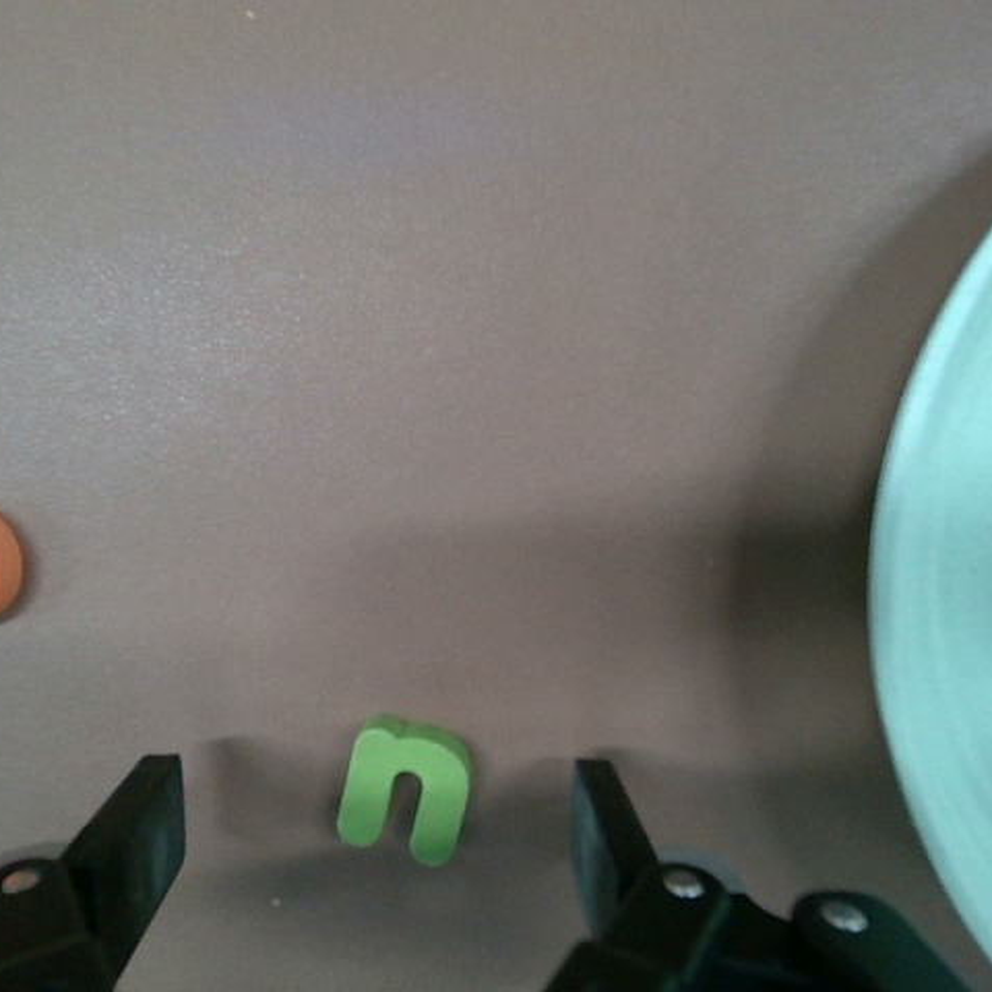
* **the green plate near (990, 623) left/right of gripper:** Right
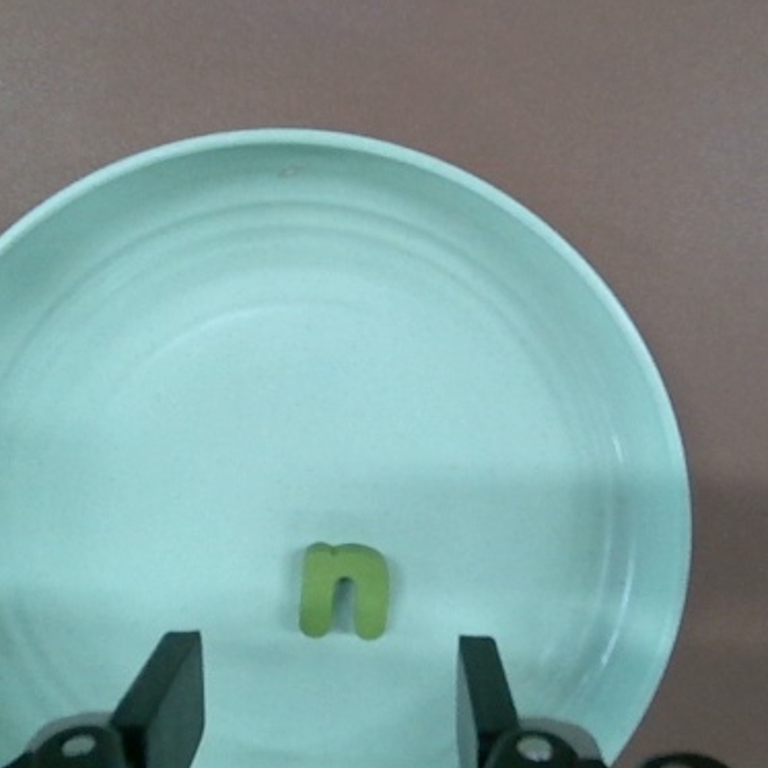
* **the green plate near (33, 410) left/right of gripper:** Left
